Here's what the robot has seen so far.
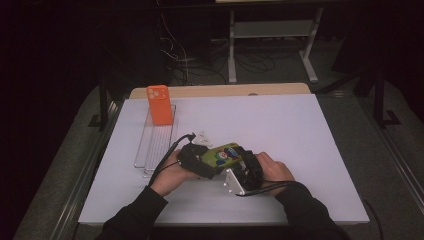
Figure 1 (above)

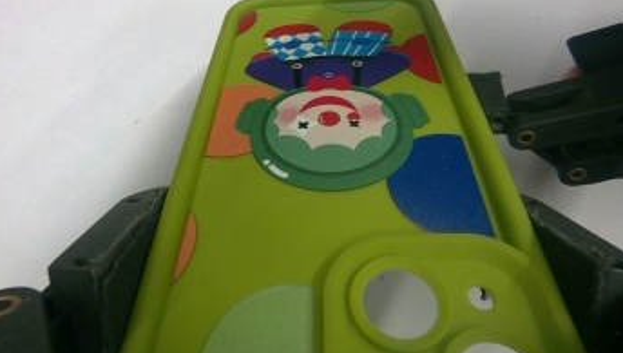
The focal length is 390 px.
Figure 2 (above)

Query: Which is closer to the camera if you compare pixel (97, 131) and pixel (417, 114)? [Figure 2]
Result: Going with pixel (417, 114).
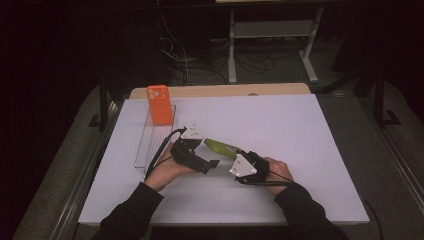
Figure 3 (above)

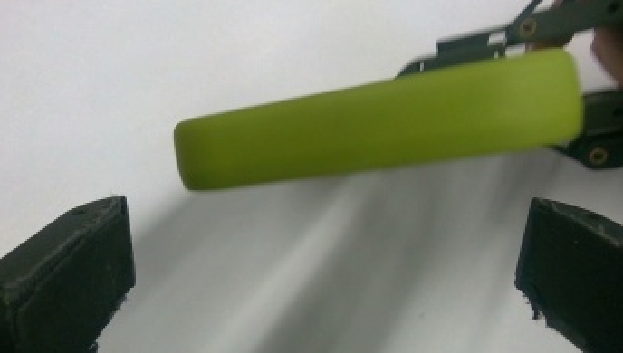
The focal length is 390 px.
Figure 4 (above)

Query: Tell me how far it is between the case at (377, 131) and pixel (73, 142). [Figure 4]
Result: approx 0.165 metres
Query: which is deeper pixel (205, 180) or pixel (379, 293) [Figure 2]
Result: Pixel (379, 293) is more distant.
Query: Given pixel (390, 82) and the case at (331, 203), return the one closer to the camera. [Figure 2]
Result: The case at (331, 203) is nearer the lens.
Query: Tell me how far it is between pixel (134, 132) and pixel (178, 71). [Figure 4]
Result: It comes to 0.051 metres.
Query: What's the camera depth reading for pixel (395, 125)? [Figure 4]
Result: Approximately 0.118 metres.
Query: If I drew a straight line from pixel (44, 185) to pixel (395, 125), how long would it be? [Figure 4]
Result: They're about 0.170 metres apart.
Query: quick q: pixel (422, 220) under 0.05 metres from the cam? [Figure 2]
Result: No.
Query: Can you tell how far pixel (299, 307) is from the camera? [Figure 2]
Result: Its depth is about 0.067 metres.
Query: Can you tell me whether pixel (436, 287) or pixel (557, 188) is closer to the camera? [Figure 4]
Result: Pixel (436, 287) is closer to the camera.
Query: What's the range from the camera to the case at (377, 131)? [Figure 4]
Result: Its depth is about 0.119 metres.
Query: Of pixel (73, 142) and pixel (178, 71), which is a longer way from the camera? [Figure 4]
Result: Pixel (178, 71) lies farther out.
